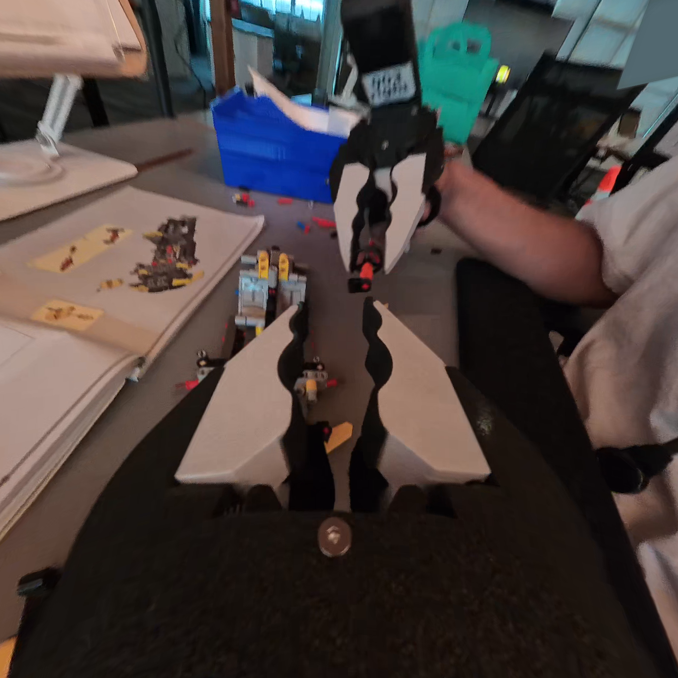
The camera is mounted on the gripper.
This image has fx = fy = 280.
Question: Find the real distance, not the image one, between the spot at x=185, y=367 and the spot at x=157, y=23. (in cm) No need to be exact. Say it as you would aloud.
Answer: seventy-six centimetres

Question: distance camera the spot at x=185, y=367
(in cm) No need to be exact. Say it as you would aloud.
Answer: twenty-two centimetres

Question: Which is farther out, the spot at x=157, y=23 or the spot at x=291, y=297?
Answer: the spot at x=157, y=23

Question: Say which is more distant from the camera: the spot at x=319, y=11 or the spot at x=505, y=477.
Answer: the spot at x=319, y=11

Question: Which has the lower depth value, the spot at x=444, y=64 or the spot at x=219, y=355?
Answer: the spot at x=219, y=355

Question: Find the distance between the spot at x=219, y=355 and the spot at x=505, y=477. (in cm) No need to be exact. Say it as you would aloud.
Answer: twenty-two centimetres

